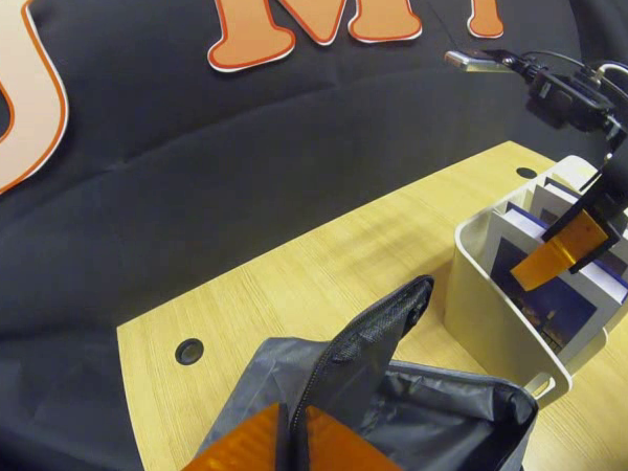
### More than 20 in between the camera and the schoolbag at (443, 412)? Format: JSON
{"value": false}

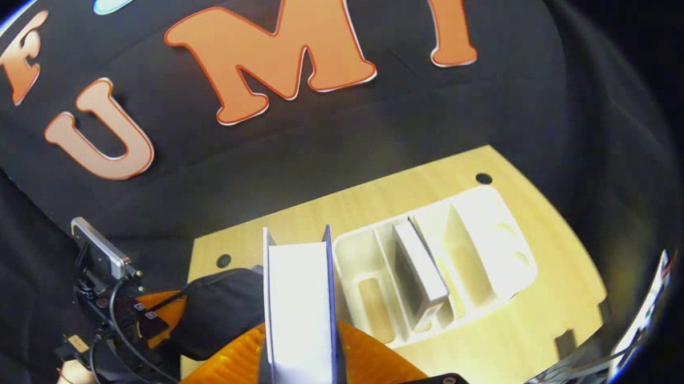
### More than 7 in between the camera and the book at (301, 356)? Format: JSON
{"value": false}

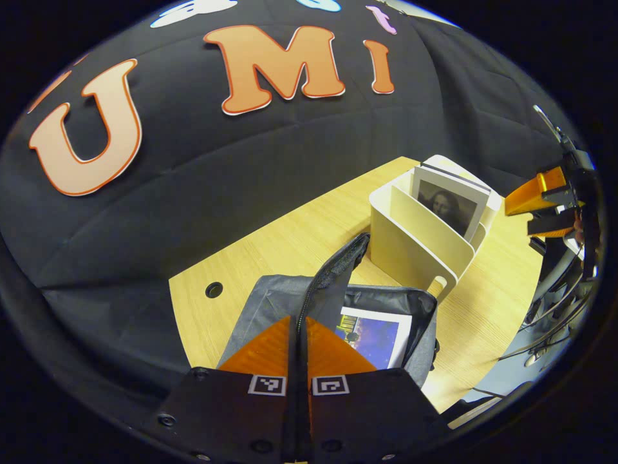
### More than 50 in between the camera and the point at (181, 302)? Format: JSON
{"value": false}

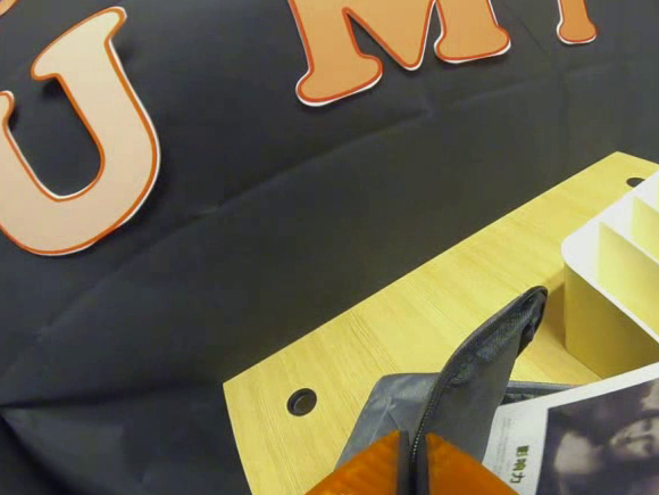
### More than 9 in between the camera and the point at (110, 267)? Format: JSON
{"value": true}

